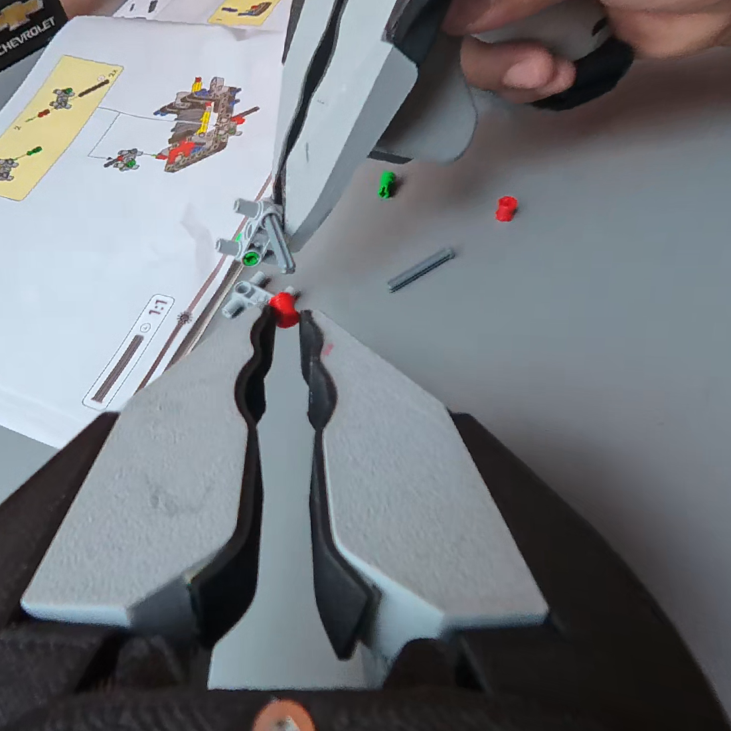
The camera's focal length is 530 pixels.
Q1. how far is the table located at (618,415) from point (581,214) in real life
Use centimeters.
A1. Approx. 9.5 cm.

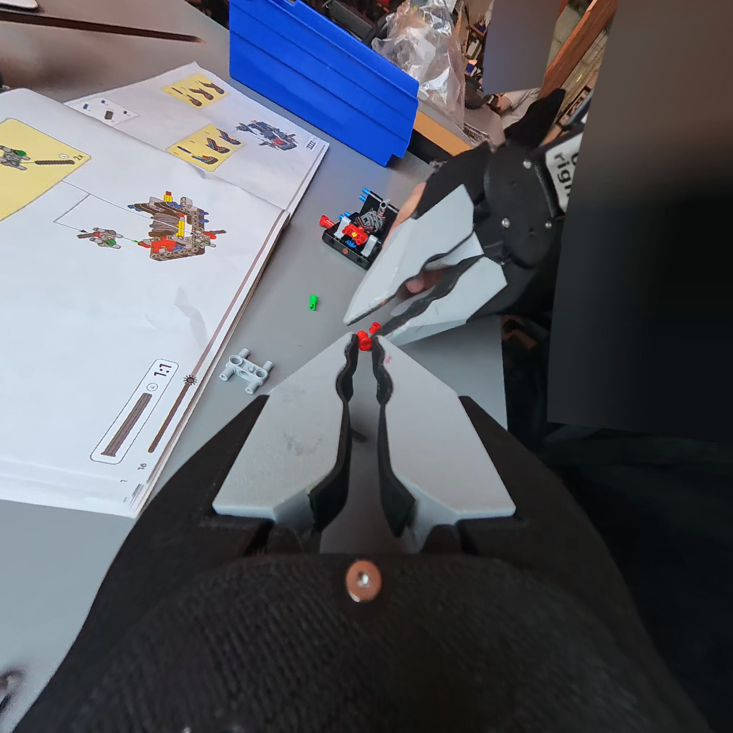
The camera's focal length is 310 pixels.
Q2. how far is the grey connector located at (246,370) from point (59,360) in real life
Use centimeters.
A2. Approx. 8.2 cm.

